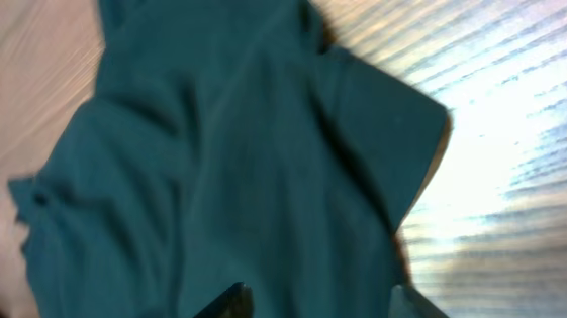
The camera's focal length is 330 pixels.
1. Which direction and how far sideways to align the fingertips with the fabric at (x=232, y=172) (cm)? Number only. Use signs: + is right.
-6.0
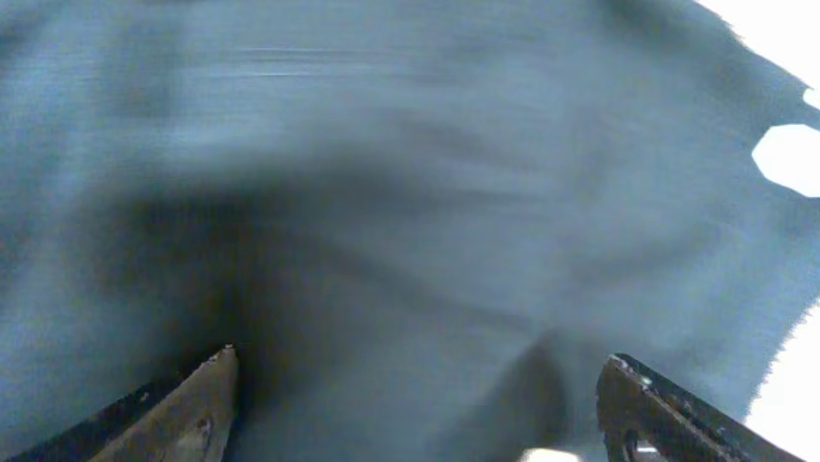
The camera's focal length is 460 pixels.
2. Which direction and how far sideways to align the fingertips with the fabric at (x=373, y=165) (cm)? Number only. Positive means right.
-1.3
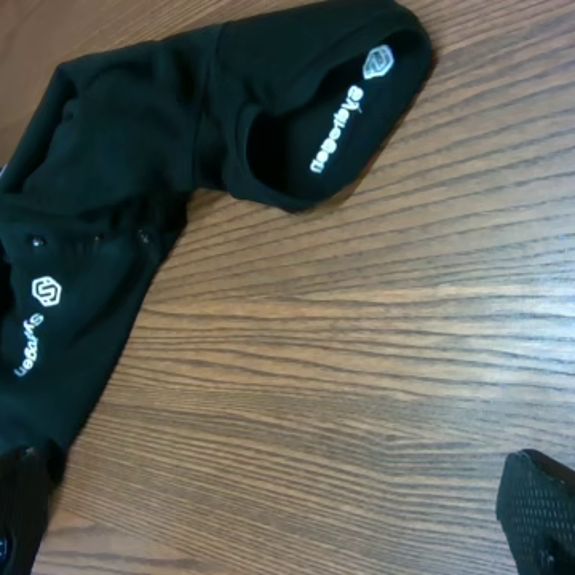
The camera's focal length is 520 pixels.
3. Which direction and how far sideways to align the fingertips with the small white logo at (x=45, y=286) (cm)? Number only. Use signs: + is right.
-17.1
